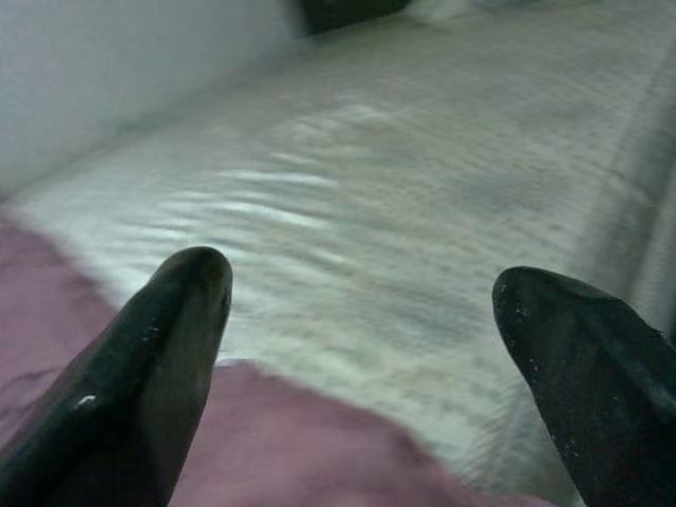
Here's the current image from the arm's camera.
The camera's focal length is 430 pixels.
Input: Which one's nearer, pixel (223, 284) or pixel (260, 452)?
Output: Pixel (223, 284)
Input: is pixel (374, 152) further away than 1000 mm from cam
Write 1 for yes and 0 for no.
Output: 0
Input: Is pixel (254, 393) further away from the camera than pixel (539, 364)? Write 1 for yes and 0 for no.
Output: 1
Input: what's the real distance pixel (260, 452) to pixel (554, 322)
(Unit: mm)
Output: Approx. 169 mm
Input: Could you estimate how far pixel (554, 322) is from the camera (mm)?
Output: Approx. 78 mm
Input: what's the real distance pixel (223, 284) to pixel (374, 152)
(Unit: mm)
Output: Approx. 486 mm
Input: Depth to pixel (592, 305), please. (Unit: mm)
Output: Approx. 72 mm
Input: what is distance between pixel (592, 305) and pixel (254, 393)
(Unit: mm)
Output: Approx. 223 mm
